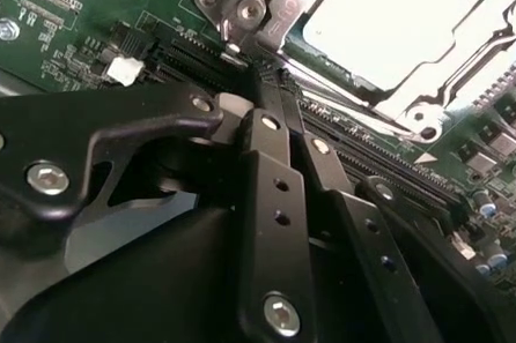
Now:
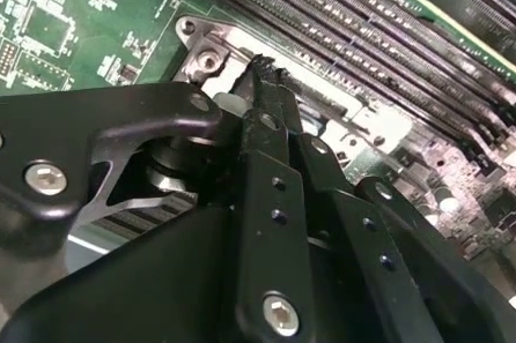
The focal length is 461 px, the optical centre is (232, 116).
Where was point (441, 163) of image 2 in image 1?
out of view
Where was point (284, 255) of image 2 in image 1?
on the gripper
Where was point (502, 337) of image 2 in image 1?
on the gripper
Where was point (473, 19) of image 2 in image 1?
out of view
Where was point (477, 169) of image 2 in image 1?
out of view
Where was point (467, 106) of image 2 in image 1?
out of view
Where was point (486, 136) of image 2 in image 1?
out of view
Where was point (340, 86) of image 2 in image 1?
out of view
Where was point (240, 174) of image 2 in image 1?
on the gripper
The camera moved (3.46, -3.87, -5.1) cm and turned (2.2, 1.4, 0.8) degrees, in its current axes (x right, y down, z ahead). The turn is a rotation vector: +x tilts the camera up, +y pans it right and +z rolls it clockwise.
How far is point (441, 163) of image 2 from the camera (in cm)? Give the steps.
Match in image 1: out of view, so can't triangulate
Estimated depth ≈ 20.2 cm
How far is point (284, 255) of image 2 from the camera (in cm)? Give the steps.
Match in image 1: it moves with the camera, so can't triangulate
Estimated depth ≈ 7.3 cm
